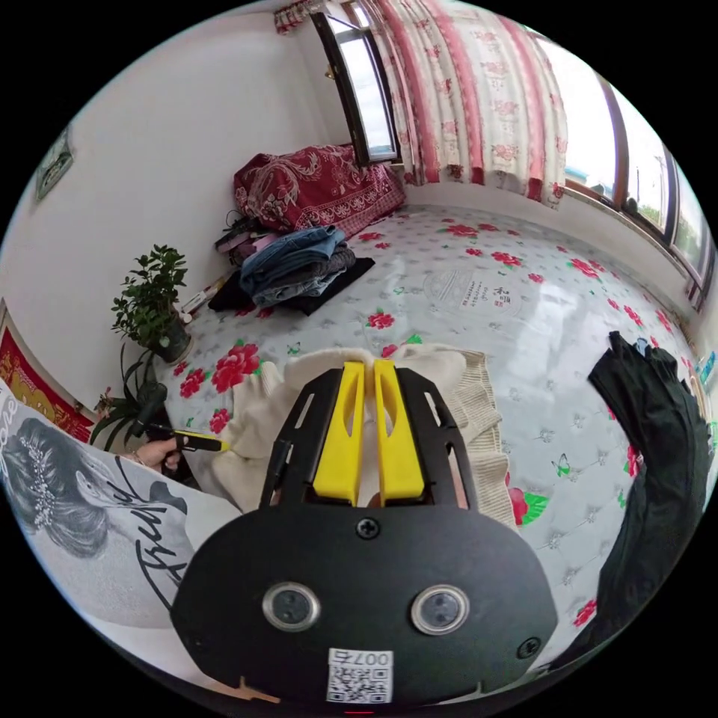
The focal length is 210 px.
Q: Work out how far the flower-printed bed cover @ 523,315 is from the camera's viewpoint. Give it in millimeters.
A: around 531 mm
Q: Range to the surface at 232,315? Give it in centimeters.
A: around 82.4 cm
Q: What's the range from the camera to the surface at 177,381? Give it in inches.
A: around 25.5 in
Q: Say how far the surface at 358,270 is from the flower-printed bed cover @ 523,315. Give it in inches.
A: around 24.4 in
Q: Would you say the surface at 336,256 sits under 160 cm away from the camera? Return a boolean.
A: true
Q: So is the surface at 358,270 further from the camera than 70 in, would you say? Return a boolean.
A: false
